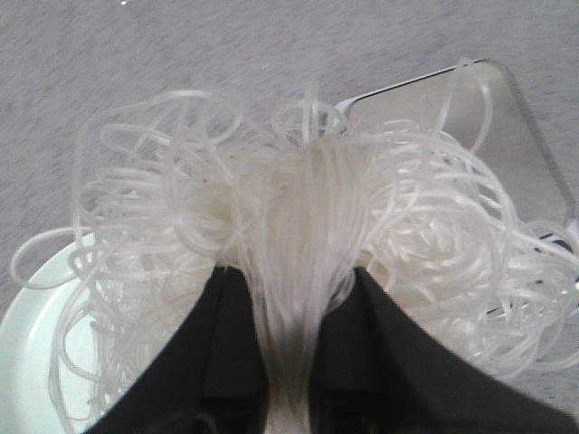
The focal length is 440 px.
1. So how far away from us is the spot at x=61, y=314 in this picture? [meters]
The distance between the lens and the spot at x=61, y=314 is 0.281 m.
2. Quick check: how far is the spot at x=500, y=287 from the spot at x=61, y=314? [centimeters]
distance from the spot at x=500, y=287 to the spot at x=61, y=314 is roughly 25.3 cm
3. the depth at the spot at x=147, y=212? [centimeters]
Relative to the camera, the spot at x=147, y=212 sits at a depth of 13.5 cm.
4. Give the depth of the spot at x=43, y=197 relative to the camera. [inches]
Along the camera's viewing axis, the spot at x=43, y=197 is 13.0 in out.
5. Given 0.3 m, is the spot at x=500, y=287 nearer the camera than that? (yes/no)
yes
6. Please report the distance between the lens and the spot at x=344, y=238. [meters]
From the lens, the spot at x=344, y=238 is about 0.103 m away.
